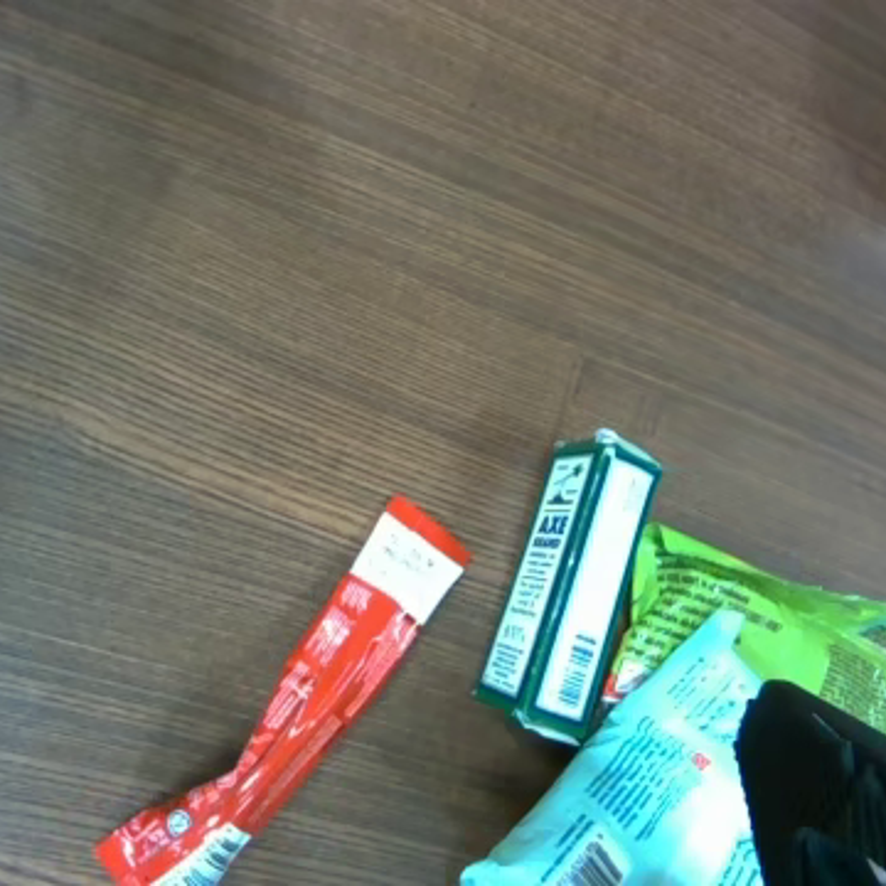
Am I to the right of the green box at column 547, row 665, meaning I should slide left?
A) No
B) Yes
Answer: A
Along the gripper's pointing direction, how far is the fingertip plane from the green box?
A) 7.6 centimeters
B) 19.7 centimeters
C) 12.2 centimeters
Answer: C
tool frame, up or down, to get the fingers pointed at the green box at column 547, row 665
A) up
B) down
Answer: B
